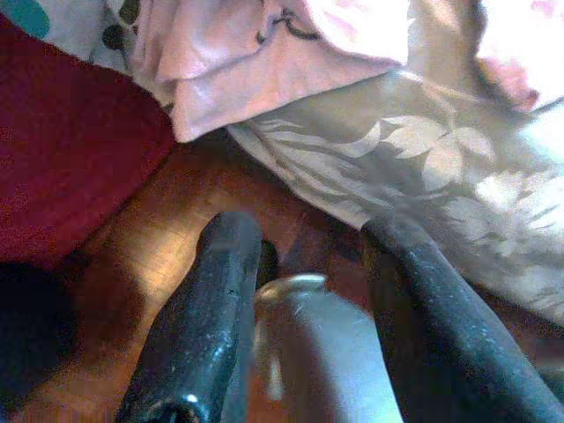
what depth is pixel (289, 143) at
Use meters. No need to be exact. 0.31 meters
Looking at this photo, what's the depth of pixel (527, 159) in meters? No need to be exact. 0.26 meters
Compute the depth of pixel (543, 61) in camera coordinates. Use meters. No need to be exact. 0.22 meters
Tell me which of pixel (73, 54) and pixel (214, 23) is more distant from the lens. pixel (73, 54)
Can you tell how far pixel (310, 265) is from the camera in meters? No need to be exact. 0.65 meters
